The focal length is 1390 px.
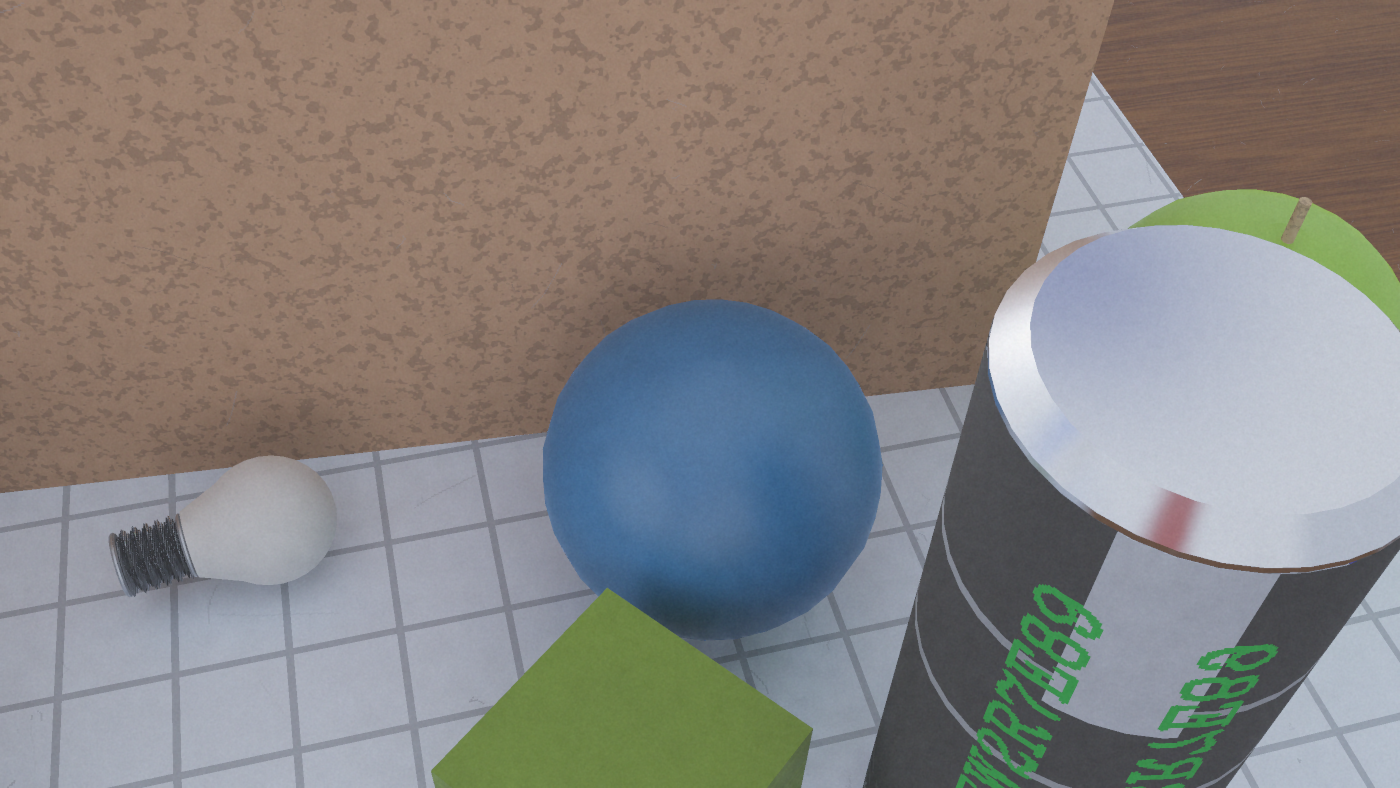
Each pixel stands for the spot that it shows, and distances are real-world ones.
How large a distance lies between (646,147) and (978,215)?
0.075 metres

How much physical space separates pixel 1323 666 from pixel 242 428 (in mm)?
235

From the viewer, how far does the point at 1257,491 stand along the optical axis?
0.147m

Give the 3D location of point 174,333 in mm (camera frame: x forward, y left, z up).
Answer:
(278, 105, 12)

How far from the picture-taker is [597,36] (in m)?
0.243

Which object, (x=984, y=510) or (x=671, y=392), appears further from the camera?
(x=671, y=392)

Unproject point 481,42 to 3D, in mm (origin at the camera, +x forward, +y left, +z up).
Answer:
(240, 38, 61)

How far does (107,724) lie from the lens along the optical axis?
0.270 meters

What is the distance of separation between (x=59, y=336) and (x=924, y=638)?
181 mm

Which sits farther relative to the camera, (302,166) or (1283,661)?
(302,166)

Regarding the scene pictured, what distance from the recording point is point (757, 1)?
0.243 m

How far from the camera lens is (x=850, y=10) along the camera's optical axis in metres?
0.248

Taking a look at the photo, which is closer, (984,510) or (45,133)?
(984,510)

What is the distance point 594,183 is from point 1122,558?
146mm

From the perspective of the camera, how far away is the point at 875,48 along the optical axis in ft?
0.837

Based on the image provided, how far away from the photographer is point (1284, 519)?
14.6cm

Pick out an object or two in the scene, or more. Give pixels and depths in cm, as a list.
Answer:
- bulb [235,530]: 27.4 cm

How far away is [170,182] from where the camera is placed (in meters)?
0.251
